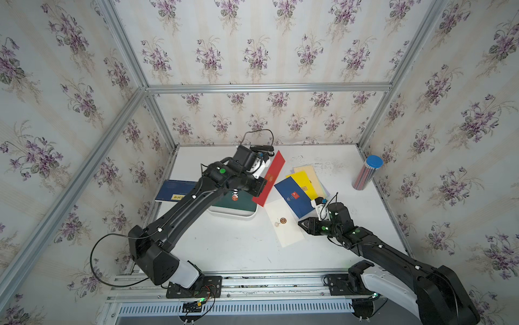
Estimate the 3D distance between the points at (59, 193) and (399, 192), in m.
1.31
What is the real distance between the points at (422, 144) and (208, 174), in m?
0.88
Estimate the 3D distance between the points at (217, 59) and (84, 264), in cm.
91.6
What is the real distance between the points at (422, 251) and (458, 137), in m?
0.47
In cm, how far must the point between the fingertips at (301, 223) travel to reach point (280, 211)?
13.1
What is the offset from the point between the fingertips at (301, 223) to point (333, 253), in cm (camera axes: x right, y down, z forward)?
13.4, 12.0, -2.0
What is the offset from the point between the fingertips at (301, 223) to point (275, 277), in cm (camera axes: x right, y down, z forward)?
-11.6, 19.3, -6.7
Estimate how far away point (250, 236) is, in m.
0.87
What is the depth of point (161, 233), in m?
0.41
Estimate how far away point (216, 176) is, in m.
0.51
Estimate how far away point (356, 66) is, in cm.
92.5
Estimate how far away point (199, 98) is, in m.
1.04
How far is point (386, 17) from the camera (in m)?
0.78
